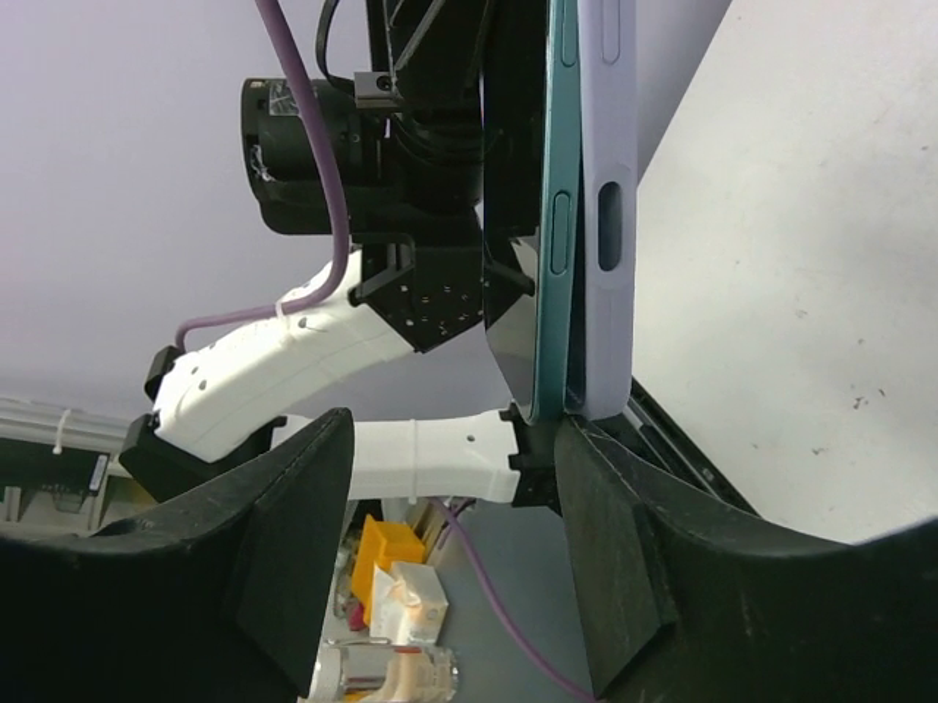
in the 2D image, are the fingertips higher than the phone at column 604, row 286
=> no
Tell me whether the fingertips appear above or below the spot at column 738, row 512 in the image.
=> above
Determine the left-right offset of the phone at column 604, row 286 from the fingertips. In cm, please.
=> 2.9 centimetres to the right
